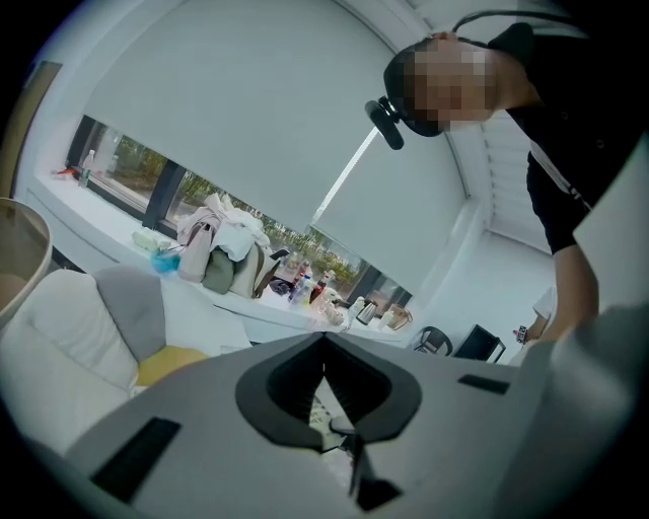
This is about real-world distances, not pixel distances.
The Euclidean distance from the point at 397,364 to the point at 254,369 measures 6.8 centimeters.
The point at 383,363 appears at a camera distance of 6.4 centimeters.
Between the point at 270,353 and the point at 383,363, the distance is 5.9 centimeters.
